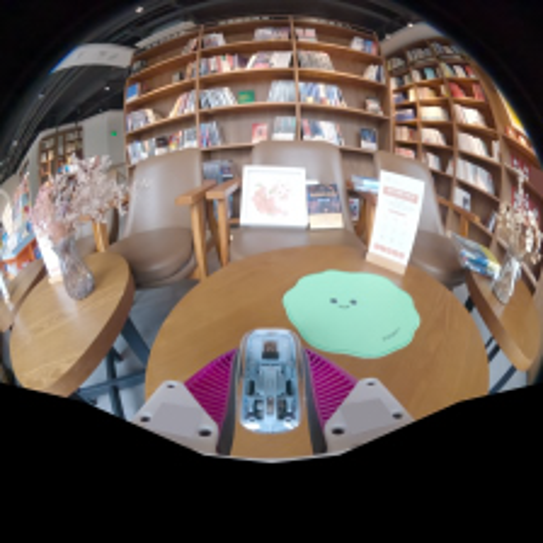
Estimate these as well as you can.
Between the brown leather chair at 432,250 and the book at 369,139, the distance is 1.458 metres.
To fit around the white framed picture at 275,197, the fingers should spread 0.276 metres.
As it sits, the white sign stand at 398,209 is 0.208 metres tall.
